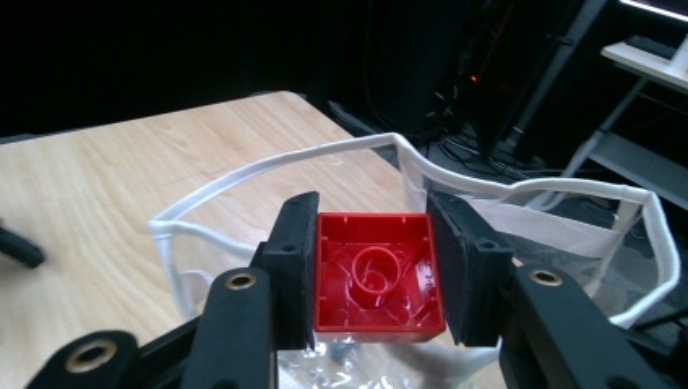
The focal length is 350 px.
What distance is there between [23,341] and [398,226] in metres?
0.331

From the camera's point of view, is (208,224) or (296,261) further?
(208,224)

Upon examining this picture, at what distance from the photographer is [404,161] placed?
25.4cm

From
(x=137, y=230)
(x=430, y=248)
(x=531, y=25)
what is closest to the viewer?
(x=430, y=248)

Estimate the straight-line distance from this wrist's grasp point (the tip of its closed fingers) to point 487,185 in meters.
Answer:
0.143

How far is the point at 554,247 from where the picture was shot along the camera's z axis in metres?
0.275

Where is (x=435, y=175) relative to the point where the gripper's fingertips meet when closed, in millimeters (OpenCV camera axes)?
(52, -19, 120)

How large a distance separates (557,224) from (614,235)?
0.036 meters

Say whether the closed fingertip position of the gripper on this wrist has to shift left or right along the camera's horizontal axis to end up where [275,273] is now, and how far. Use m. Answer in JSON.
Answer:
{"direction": "left", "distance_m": 0.023}

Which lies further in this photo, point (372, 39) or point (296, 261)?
point (372, 39)

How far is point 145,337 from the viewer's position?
290 mm

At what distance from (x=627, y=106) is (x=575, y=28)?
17.73 inches

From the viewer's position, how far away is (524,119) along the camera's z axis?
198.2cm

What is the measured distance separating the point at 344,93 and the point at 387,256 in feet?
5.726

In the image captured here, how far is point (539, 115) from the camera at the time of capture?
6.123ft

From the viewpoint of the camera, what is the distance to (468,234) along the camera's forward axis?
77 mm

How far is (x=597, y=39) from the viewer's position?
5.148 feet

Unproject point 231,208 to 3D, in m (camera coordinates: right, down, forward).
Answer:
(-0.133, 0.016, 0.418)

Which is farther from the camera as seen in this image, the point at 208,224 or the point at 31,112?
the point at 31,112

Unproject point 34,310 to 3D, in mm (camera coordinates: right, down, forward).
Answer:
(-255, 96, 289)

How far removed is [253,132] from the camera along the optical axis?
0.547m

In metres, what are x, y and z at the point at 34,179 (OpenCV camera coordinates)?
(-0.344, -0.017, 0.391)

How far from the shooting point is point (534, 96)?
74.05 inches

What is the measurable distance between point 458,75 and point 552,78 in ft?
1.510

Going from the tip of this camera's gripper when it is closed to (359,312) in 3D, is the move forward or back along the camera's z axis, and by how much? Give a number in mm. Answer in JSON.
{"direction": "back", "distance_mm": 23}

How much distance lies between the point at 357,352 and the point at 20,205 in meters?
0.373

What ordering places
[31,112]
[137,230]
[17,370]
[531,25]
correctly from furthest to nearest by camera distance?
[531,25] > [31,112] > [137,230] > [17,370]
